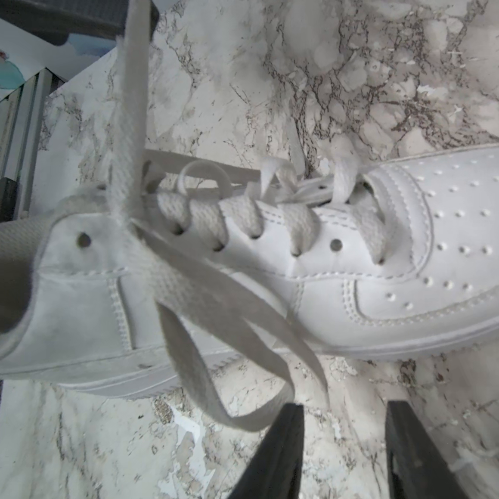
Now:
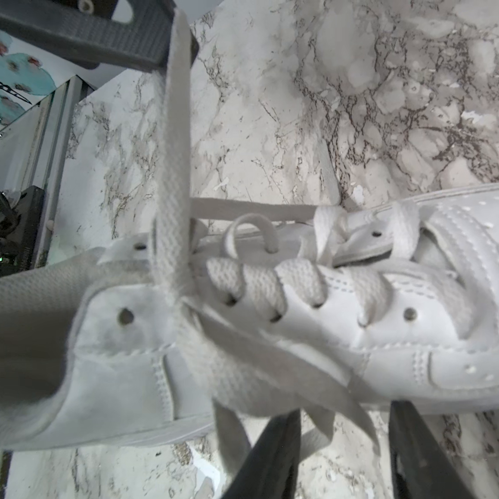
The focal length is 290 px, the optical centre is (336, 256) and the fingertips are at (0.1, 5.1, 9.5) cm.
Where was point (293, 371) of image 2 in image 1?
[230, 289]
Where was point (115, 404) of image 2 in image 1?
[76, 325]
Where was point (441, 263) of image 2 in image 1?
[370, 205]
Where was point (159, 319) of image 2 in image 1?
[113, 243]
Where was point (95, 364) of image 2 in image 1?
[56, 283]
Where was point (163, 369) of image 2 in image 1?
[118, 291]
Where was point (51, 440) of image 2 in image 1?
[18, 362]
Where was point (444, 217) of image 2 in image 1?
[382, 172]
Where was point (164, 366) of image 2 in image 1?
[118, 288]
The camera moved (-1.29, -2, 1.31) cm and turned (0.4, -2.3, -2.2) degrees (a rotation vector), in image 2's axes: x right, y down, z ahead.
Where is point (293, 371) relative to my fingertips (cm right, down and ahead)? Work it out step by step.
Same point in image 1: (230, 289)
Lens distortion: small
Corrected for the turn = (230, 289) rotated by (-0.4, 2.3, 2.2) degrees = (242, 287)
Shift in y = 287 - 371 = -84 px
Pixels from centre = 287 - 256 = 31 px
Depth = (focal length * move down - pixels from centre * move ahead) / shift = (290 * (-2) - 31 * 1.31) / (-84) = (-580 - 40.61) / (-84) = -620.61 / (-84) = 7.4 cm
Right of the camera ~ -1.1 cm
Down from the camera ~ 2.7 cm
From the fingertips = (right, down, depth) - fingertips = (-1.1, 2.7, 7.4) - (0.1, 5.1, 9.5) = (-1.2, -2.4, -2.1) cm
Would closing now pinch that exact spot? no
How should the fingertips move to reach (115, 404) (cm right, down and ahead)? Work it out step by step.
Same point in image 1: (76, 325)
Lens distortion: small
Corrected for the turn = (76, 325) rotated by (-0.4, 2.3, 2.2) degrees = (94, 315)
Shift in y = 315 - 404 = -89 px
Pixels from centre = 315 - 256 = 59 px
Depth = (focal length * move down - pixels from centre * move ahead) / shift = (290 * (-2) - 59 * 1.31) / (-89) = (-580 - 77.29) / (-89) = -657.29 / (-89) = 7.4 cm
Right of the camera ~ -5.7 cm
Down from the camera ~ 3.5 cm
From the fingertips = (right, down, depth) - fingertips = (-5.7, 3.5, 7.4) - (0.1, 5.1, 9.5) = (-5.8, -1.6, -2.1) cm
Would closing now pinch that exact spot? no
